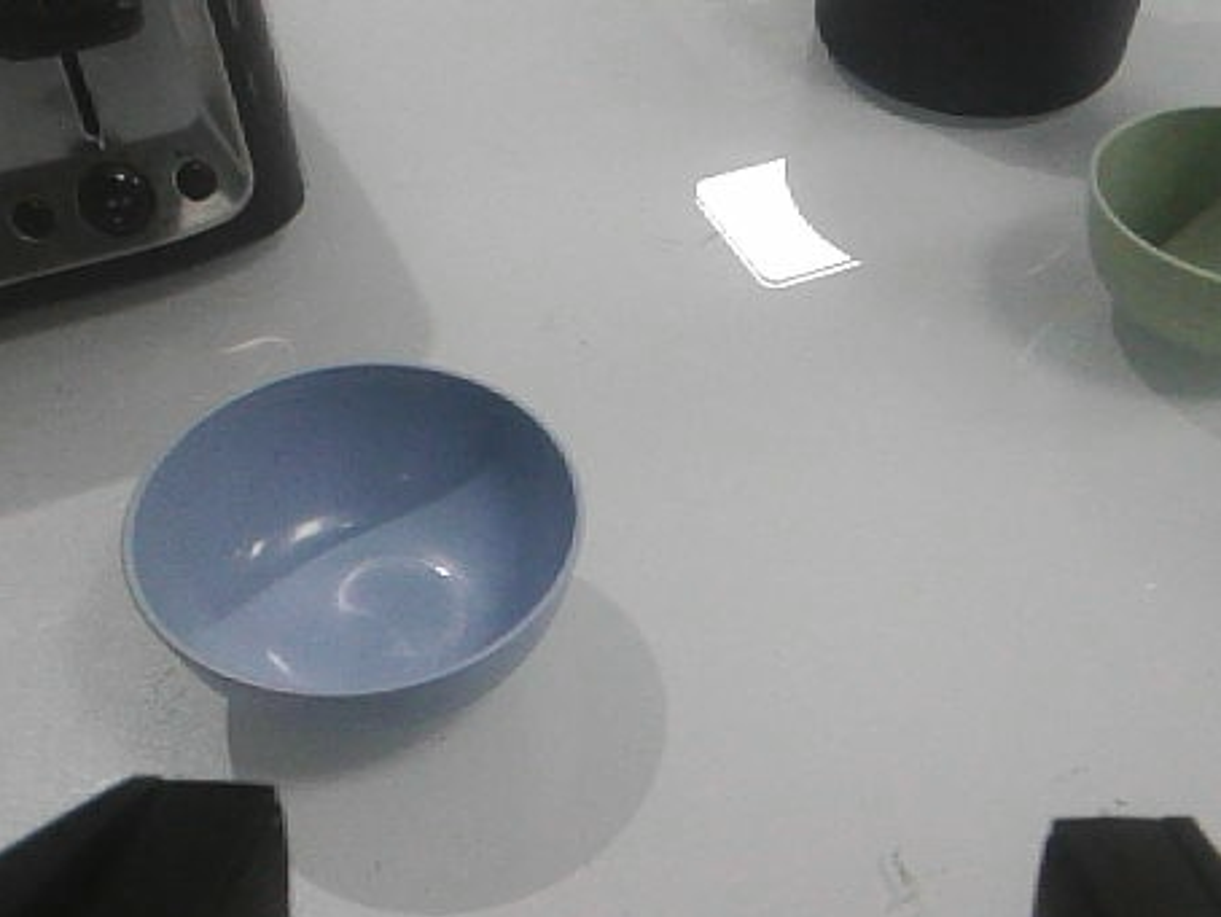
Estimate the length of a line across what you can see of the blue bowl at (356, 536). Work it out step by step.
Actual span ≈ 13.3 cm
Edges: (129, 510), (573, 555)
Span in pixels = √((573 − 129)² + (555 − 510)²) = 446 px
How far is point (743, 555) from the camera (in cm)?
47.0
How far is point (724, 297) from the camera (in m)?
0.563
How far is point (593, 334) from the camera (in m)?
0.544
